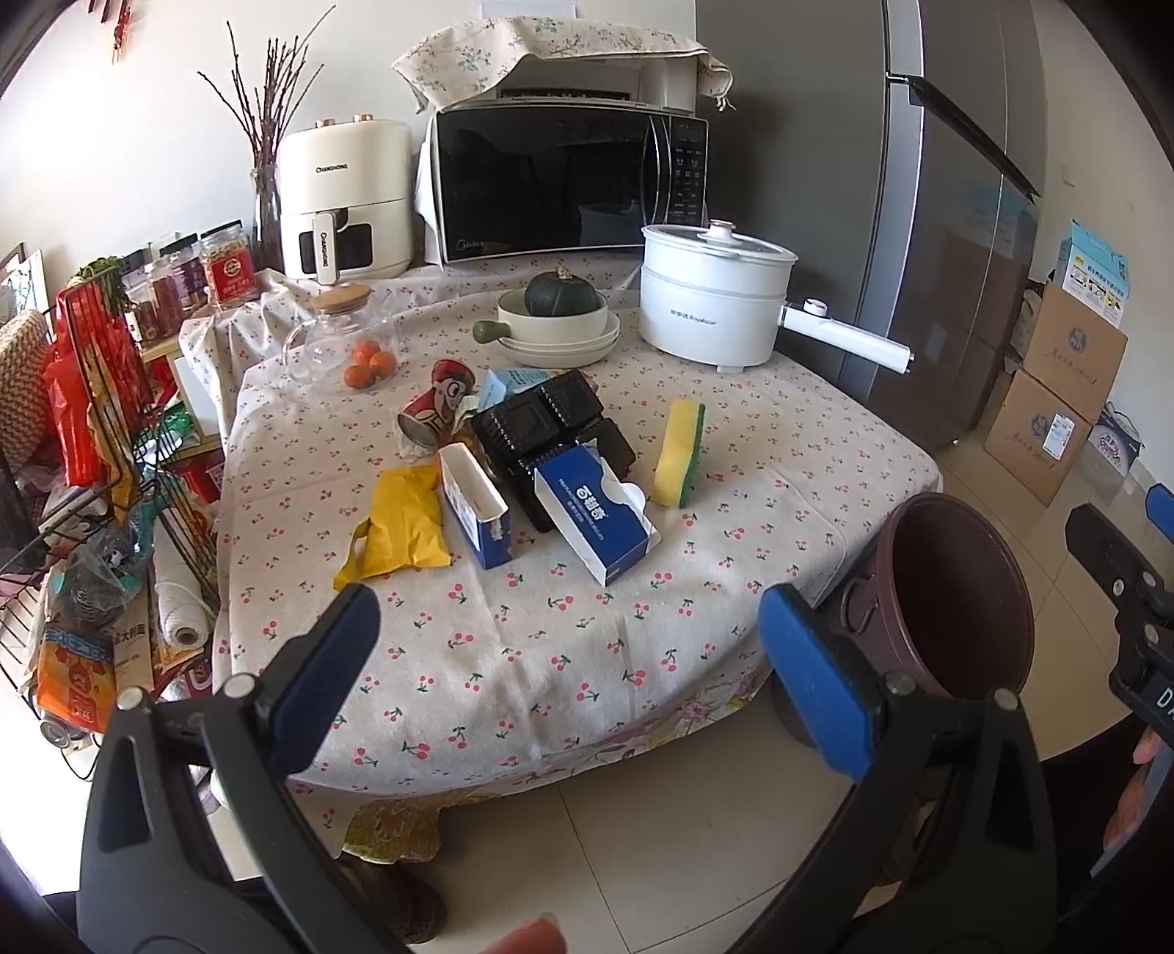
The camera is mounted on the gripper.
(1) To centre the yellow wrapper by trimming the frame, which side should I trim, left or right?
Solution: right
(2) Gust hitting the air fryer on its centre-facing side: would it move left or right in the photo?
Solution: left
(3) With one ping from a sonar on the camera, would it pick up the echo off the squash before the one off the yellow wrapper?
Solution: no
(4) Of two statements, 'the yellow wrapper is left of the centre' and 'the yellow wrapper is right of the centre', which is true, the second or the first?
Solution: the first
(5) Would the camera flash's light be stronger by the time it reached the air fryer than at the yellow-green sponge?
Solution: no
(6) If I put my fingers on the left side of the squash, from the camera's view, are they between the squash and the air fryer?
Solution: yes
